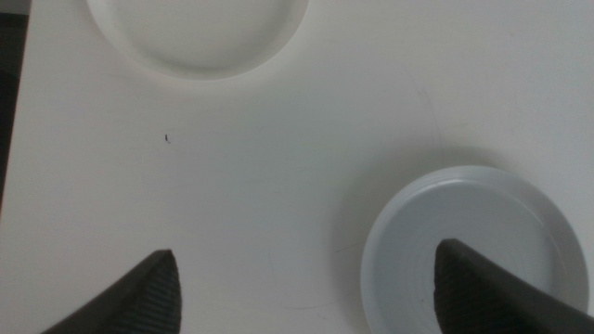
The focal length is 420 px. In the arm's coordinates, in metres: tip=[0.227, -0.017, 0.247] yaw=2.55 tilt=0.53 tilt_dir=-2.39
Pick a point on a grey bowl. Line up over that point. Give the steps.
Grey bowl: pixel (492, 219)
Spot straight below the gripper: (269, 249)
Offset right in the picture ≈ 0.183 m
Offset up in the picture ≈ 0.020 m
Picture right, in the arm's axes = (cos(yaw), sin(yaw)) = (cos(2.55), sin(2.55)) = (-0.830, 0.558)
Picture up, in the arm's axes = (-sin(yaw), cos(yaw)) = (-0.558, -0.830)
Move = offset right × picture right + offset up × picture up = 0.183 × (-0.830, 0.558) + 0.020 × (-0.558, -0.830) = (-0.163, 0.086) m
Goal = tip + move = (0.227, -0.017) + (-0.163, 0.086) = (0.064, 0.069) m
Length of the move = √((-0.163)² + 0.086²) = 0.184 m
Already lined up (within 0.02 m)? 0.184 ≥ 0.02, so no
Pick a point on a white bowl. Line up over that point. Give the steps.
White bowl: pixel (198, 33)
Spot straight below the gripper: (269, 249)
Offset right in the picture ≈ -0.057 m
Offset up in the picture ≈ 0.183 m
Picture right, in the arm's axes = (cos(yaw), sin(yaw)) = (cos(2.55), sin(2.55)) = (-0.830, 0.558)
Picture up, in the arm's axes = (-sin(yaw), cos(yaw)) = (-0.558, -0.830)
Move = offset right × picture right + offset up × picture up = -0.057 × (-0.830, 0.558) + 0.183 × (-0.558, -0.830) = (-0.055, -0.184) m
Goal = tip + move = (0.227, -0.017) + (-0.055, -0.184) = (0.172, -0.201) m
Length of the move = √((-0.055)² + (-0.184)²) = 0.192 m
Already lined up (within 0.02 m)? 0.192 ≥ 0.02, so no
